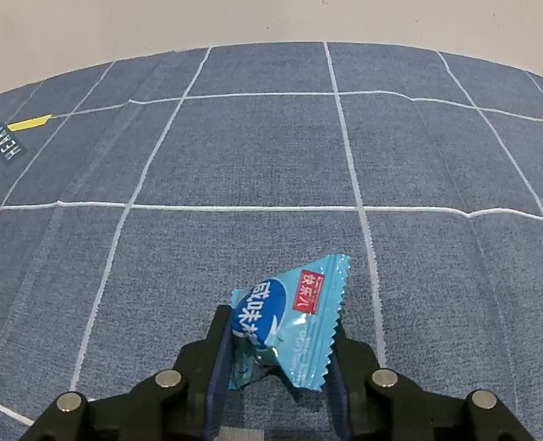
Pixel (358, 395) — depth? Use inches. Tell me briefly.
Pixel (358, 395) appears at a camera distance of 2.8 in.
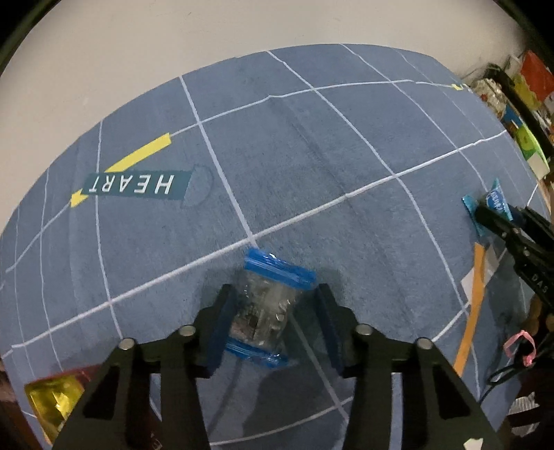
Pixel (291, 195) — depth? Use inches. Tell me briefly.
Pixel (291, 195) appears at a camera distance of 5.8 in.
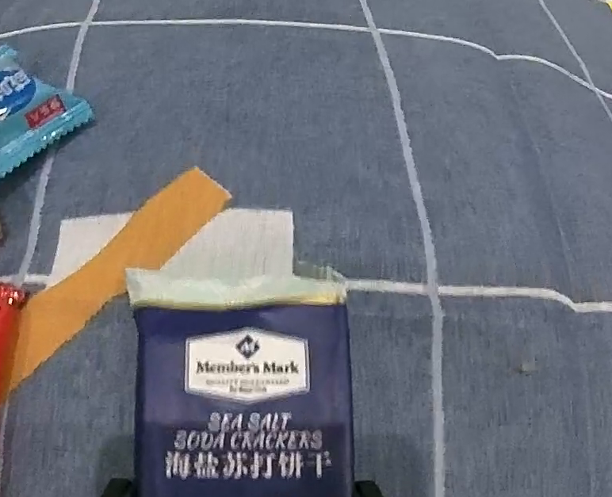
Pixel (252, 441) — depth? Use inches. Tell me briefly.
Pixel (252, 441) appears at a camera distance of 4.1 in.
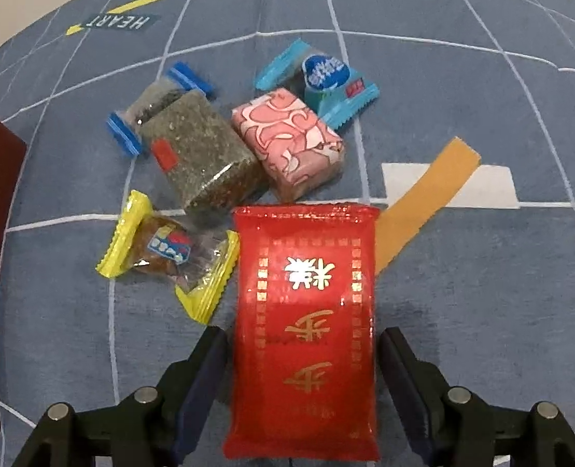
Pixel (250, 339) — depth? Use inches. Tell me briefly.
Pixel (250, 339) appears at a camera distance of 4.5 in.
